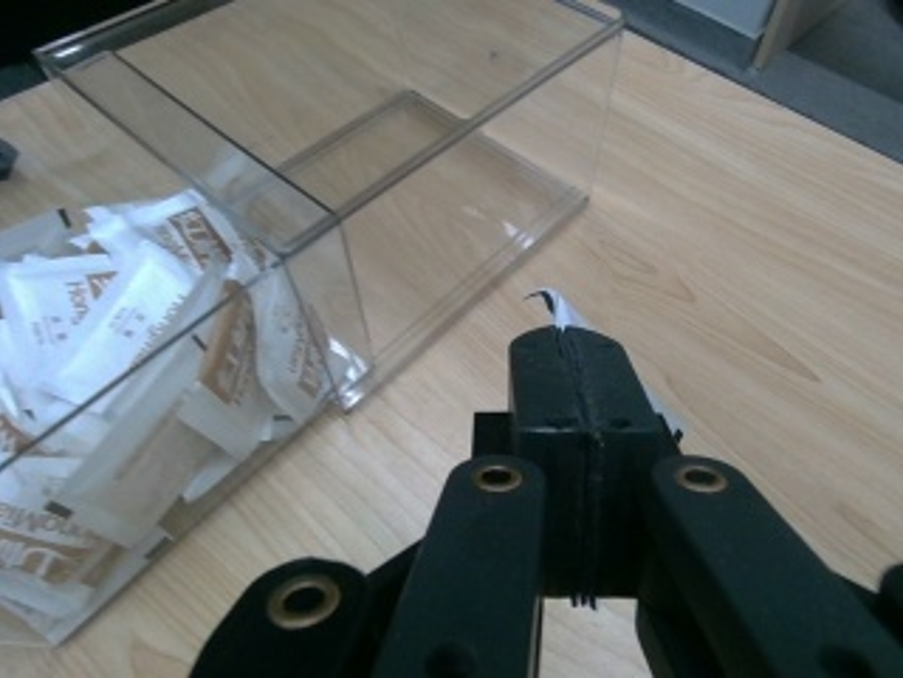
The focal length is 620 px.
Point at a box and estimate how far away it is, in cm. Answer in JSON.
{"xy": [297, 162], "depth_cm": 37.0}
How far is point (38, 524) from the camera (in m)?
0.189
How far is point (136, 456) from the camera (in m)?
0.204
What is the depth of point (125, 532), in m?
0.216
